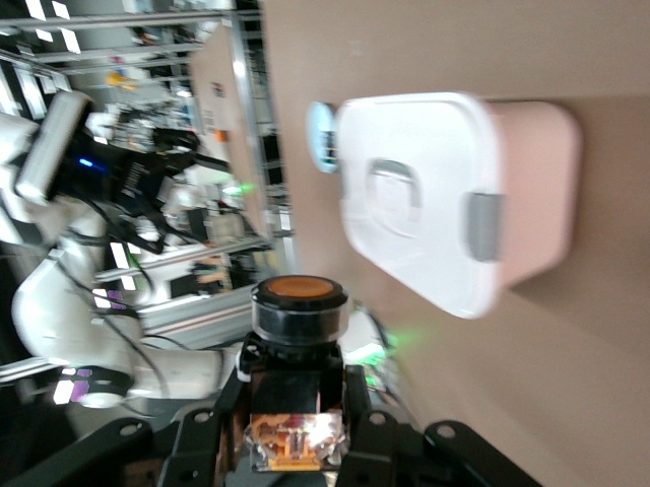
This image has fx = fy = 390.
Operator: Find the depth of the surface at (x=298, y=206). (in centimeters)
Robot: roughly 147.4 cm
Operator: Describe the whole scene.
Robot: A lidded container sits on a plain tan surface, with a small round object next to it. Part of a gripper reaches in from the bottom edge, and a robot arm stands at the left. Behind them is a cluttered workspace with metal framing and cables.
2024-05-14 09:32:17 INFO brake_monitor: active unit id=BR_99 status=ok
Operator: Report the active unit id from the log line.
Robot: BR_99
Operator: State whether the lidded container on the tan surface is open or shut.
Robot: The container is shut.
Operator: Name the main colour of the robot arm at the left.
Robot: White
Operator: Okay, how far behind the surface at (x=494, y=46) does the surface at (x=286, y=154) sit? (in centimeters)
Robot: roughly 98.1 cm
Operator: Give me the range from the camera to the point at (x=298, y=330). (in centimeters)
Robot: roughly 13.1 cm
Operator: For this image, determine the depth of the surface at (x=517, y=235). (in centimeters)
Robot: roughly 38.3 cm
